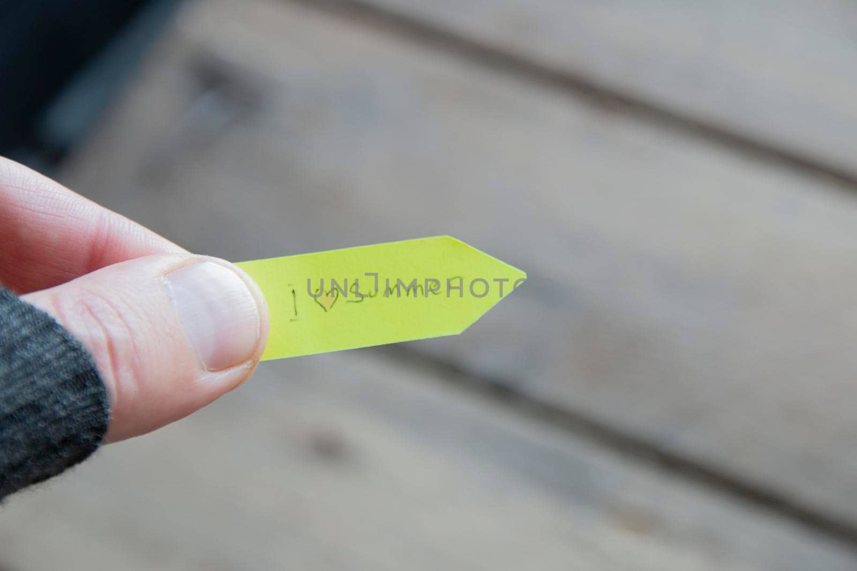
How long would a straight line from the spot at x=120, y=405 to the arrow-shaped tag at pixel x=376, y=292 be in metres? 0.033 metres
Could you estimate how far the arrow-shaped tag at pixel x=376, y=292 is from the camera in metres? 0.135 metres
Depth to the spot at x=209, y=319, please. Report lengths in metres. 0.132 metres
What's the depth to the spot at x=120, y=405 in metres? 0.126 metres
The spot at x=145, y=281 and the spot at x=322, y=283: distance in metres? 0.021 metres
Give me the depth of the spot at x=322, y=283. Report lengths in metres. 0.135 metres
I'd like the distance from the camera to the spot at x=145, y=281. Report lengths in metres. 0.130 metres
